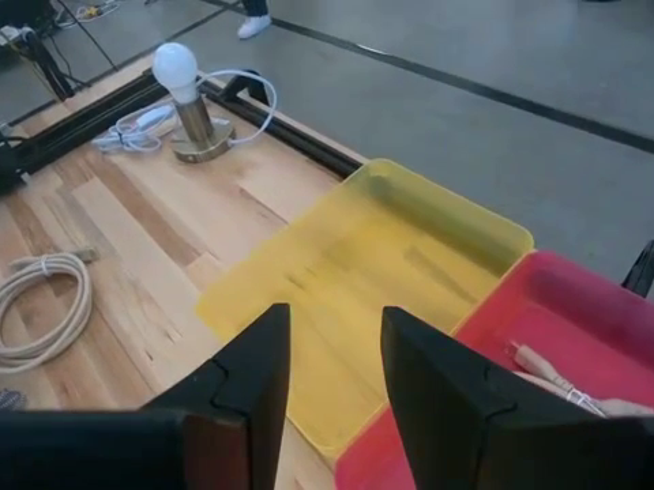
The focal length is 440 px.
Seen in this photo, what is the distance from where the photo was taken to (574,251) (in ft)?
5.017

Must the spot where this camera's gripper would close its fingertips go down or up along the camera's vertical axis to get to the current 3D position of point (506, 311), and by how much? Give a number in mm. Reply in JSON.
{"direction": "down", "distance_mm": 38}

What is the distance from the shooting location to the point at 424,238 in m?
0.476

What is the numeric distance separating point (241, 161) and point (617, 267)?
1371mm

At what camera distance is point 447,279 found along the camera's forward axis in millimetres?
439

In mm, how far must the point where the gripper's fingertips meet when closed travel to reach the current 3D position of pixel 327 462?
282

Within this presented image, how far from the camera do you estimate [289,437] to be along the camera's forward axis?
1.192 ft

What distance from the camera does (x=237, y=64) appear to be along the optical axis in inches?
106.27

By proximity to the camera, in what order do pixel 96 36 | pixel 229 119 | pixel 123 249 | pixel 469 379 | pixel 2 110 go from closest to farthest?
pixel 469 379
pixel 123 249
pixel 229 119
pixel 2 110
pixel 96 36

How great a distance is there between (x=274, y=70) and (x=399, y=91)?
31.45 inches

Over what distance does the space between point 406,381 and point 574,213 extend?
177.8 centimetres

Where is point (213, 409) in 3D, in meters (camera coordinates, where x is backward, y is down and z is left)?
(-0.057, 0.022, 0.015)

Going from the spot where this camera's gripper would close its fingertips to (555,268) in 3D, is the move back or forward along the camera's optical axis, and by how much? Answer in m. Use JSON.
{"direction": "forward", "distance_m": 0.262}

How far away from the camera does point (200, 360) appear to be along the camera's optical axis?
0.419 m

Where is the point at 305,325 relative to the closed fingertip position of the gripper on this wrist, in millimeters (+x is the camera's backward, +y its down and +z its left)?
(-320, 60, 24)

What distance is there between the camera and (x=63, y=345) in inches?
17.18

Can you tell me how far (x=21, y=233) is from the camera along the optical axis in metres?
0.576

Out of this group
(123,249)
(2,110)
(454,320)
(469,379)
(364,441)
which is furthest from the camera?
(2,110)

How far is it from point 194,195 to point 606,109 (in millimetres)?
2026

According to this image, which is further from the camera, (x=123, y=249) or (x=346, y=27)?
(x=346, y=27)

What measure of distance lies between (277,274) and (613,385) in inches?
11.84

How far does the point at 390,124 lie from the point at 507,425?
2163 millimetres

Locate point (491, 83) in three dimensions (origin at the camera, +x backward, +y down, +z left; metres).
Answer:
(-2.221, -0.797, -0.805)

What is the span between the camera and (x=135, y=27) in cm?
331.9

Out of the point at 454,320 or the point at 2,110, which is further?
the point at 2,110

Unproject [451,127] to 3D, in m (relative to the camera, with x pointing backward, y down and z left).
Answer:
(-2.041, -0.536, -0.562)
